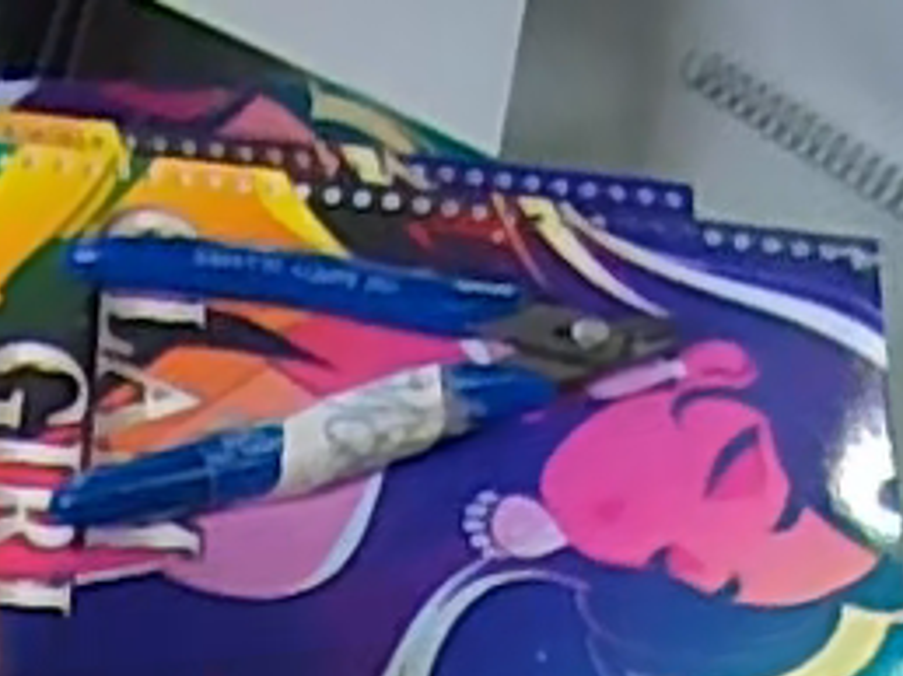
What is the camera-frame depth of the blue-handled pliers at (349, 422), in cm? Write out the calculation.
Opposite edges: (75, 266), (667, 321)
True size across the view ≈ 11.6 cm
Size in the image = sqrt((667 - 75)^2 + (321 - 266)^2) = 595 px
Focal length ≈ 1970 px
Depth = focal length * true size / size in the image = 1970 * 11.6 / 595 = 38.4 cm
